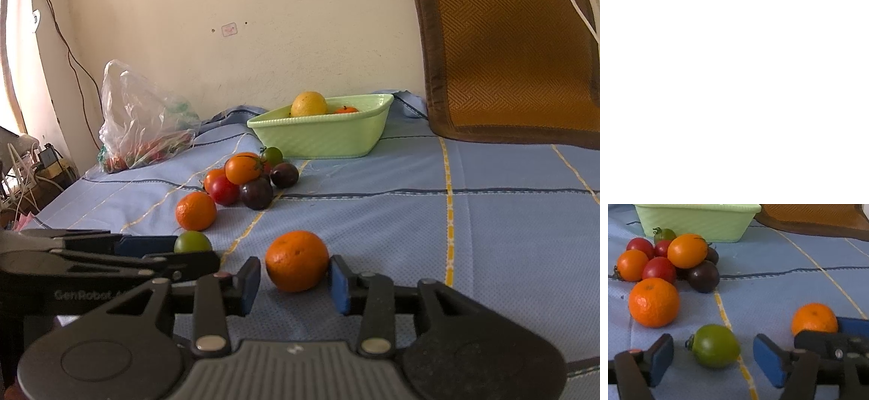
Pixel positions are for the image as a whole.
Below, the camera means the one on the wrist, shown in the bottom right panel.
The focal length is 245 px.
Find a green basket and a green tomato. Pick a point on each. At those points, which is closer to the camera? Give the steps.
Green basket: pixel (697, 221), depth ≈ 29.6 cm
Green tomato: pixel (715, 346), depth ≈ 14.6 cm
Compare the depths: 14.6 < 29.6
Closer to the camera: green tomato
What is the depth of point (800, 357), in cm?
9.8
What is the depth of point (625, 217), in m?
0.367
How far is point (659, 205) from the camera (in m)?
0.266
